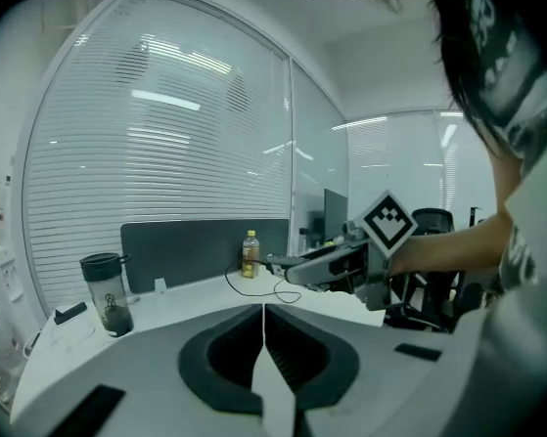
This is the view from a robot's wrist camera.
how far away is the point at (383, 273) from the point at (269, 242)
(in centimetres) I'd say 65.7 cm.
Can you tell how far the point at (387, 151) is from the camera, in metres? 1.511 m.
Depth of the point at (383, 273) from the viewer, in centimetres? 15.7 cm from the camera.
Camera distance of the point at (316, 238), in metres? I'd say 1.208 m.
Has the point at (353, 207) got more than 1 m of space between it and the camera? Yes
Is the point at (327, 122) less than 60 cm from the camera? No
